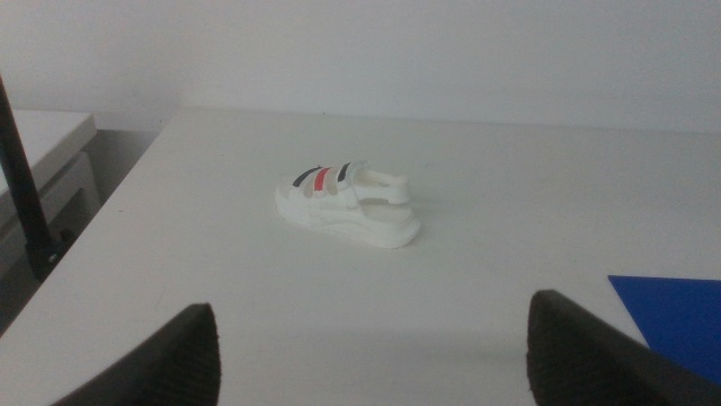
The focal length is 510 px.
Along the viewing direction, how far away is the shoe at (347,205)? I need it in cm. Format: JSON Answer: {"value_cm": 39.7}
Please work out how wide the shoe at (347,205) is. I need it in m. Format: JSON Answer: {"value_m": 0.061}
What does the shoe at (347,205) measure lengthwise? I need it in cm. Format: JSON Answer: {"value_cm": 10.6}
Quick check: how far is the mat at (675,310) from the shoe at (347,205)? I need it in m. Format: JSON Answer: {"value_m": 0.242}
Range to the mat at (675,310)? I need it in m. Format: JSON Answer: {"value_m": 0.351}
